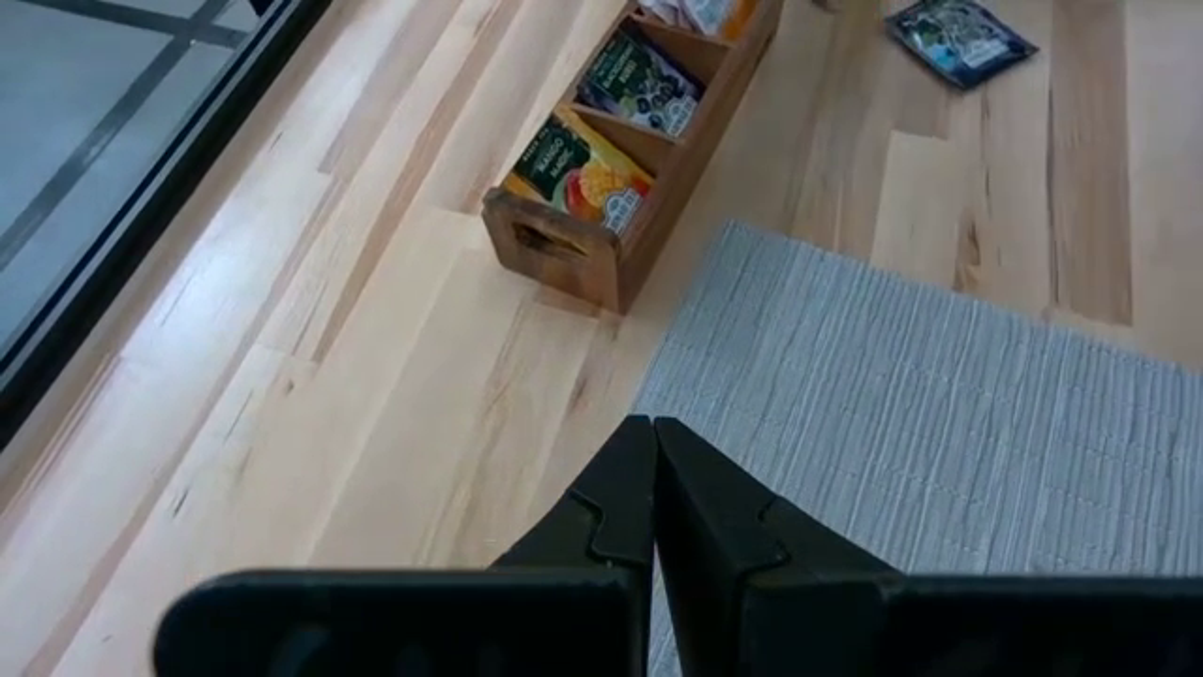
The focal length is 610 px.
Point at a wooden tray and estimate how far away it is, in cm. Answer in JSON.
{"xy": [591, 262], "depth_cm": 29.6}
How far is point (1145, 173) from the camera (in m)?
0.35
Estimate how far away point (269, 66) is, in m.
0.42
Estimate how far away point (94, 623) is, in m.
0.28
